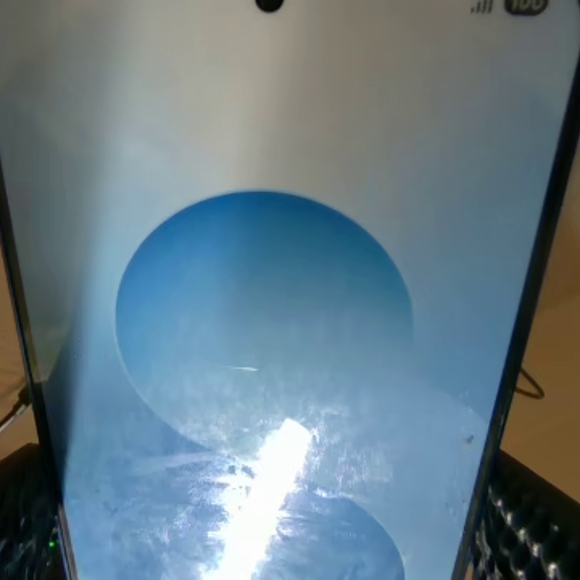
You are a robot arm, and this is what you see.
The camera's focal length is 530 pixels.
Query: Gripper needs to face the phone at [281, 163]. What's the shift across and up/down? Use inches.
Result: 0.1 inches to the right / 2.2 inches up.
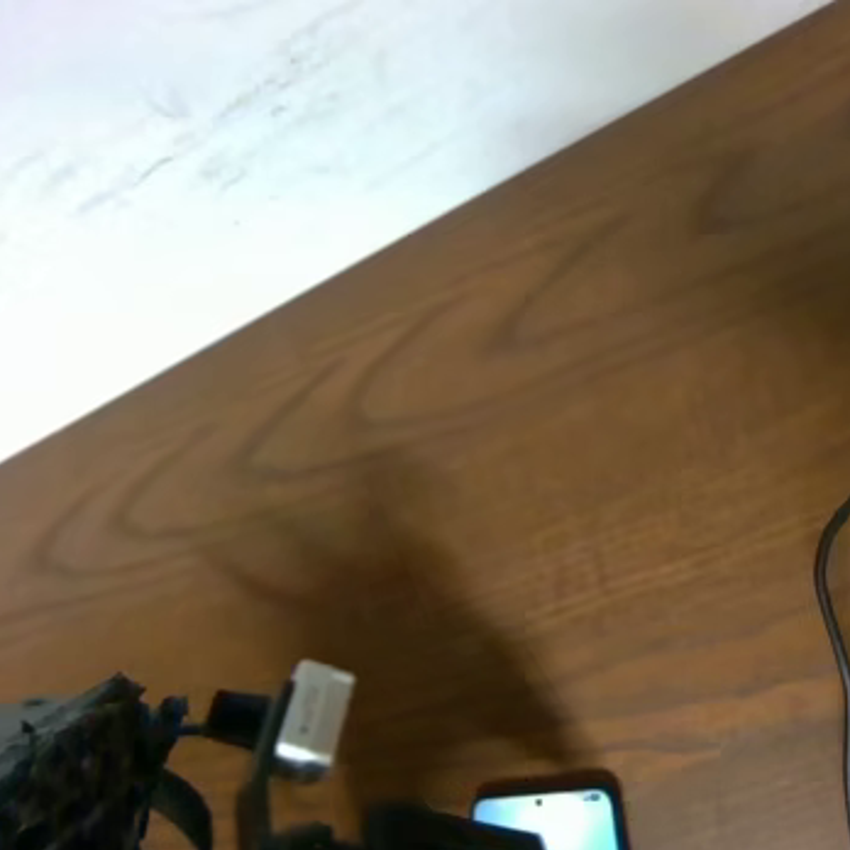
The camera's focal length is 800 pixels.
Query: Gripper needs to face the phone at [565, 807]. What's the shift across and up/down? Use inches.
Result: 0.8 inches to the right / 9.3 inches down.
